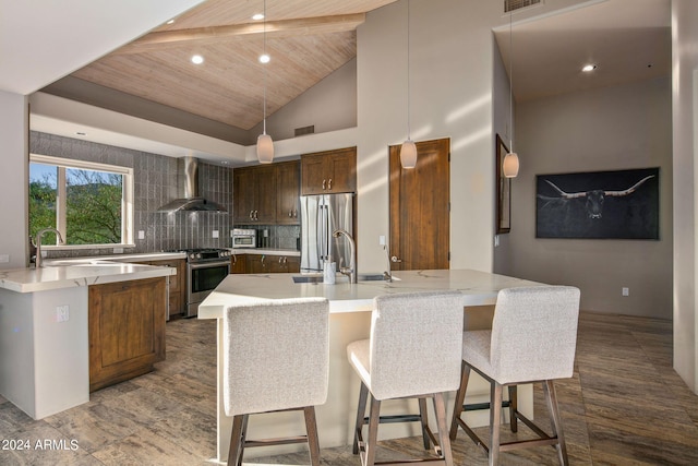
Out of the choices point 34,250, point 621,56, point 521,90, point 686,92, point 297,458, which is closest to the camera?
point 297,458

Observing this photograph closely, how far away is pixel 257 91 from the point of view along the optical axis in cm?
568

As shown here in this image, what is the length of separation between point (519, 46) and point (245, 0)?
2.93 metres

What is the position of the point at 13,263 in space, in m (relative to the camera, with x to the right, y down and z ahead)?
(-2.92, 0.27, 3.19)

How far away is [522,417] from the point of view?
7.00 feet

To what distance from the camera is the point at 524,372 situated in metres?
1.77

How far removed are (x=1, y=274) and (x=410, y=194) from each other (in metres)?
3.74

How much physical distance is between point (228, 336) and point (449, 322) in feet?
3.10

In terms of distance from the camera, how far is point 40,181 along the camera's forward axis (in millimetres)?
4305

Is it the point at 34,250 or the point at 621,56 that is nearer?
the point at 34,250

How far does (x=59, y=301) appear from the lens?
255 centimetres

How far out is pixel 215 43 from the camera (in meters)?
4.35

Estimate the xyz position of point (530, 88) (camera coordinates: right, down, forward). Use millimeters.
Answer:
(2585, -2050, 5207)

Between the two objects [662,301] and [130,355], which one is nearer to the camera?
[130,355]

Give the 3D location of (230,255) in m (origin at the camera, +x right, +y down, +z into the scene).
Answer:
(-1.90, 0.37, 5.89)

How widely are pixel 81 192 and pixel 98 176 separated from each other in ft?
0.98

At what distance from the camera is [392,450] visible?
6.87 ft

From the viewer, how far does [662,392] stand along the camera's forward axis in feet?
9.23

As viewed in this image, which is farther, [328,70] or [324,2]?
[328,70]

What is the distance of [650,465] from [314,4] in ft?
15.1

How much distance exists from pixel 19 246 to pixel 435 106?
4.25 meters

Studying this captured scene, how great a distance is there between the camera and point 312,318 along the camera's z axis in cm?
153

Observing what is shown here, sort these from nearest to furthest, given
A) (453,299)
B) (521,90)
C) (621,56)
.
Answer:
1. (453,299)
2. (621,56)
3. (521,90)
